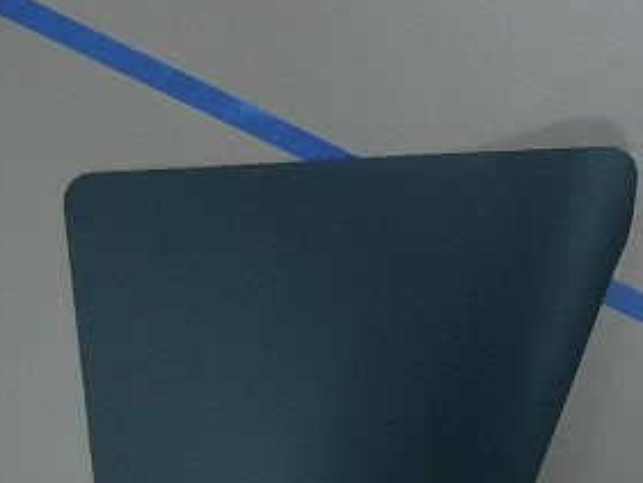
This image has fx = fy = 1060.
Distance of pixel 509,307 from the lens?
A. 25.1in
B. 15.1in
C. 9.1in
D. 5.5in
B
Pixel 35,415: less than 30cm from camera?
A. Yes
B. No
B
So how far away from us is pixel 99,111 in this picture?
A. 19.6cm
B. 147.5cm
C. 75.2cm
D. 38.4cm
D
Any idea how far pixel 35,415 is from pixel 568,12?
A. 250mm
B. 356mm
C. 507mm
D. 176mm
A
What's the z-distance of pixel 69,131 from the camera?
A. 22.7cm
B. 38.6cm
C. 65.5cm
B
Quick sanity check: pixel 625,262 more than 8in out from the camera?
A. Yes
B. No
A
